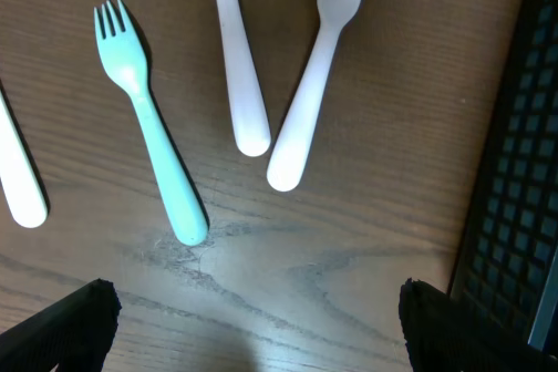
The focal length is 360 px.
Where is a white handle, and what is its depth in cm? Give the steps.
Position in the image: (290, 154)
Edges: (279, 189), (330, 28)
Apparent size = √((330 - 279)² + (189 - 28)²) = 169 px
Actual size ≈ 10.4 cm
Depth = focal length · actual size / apparent size = 360 · 10.4 / 169 = 22.2 cm
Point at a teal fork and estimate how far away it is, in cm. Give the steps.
Position in the image: (123, 57)
Edges: (102, 6), (197, 243)
Apparent size = √((197 - 102)² + (243 - 6)²) = 255 px
Actual size ≈ 15.8 cm
Depth = focal length · actual size / apparent size = 360 · 15.8 / 255 = 22.3 cm
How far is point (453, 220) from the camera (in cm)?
24.0
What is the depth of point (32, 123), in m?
0.229
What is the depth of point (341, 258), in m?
0.244
